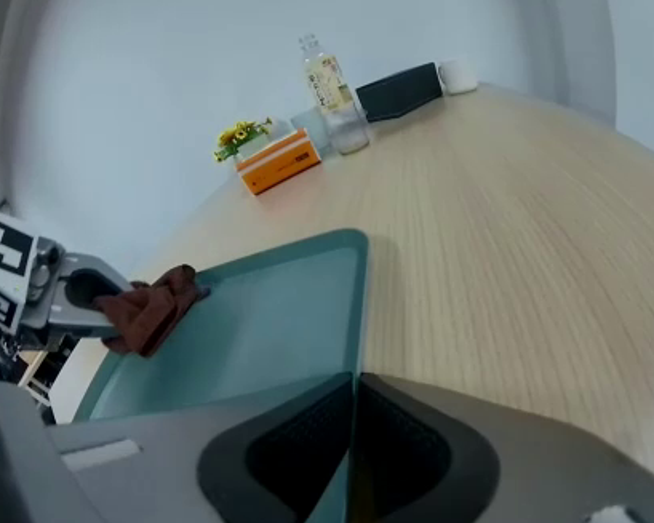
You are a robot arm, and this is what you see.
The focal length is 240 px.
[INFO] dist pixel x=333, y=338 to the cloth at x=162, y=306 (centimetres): 19.4
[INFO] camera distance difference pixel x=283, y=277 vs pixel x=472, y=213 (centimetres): 4.2
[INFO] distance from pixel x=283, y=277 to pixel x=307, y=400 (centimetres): 13.3
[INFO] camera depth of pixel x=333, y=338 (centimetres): 14.4
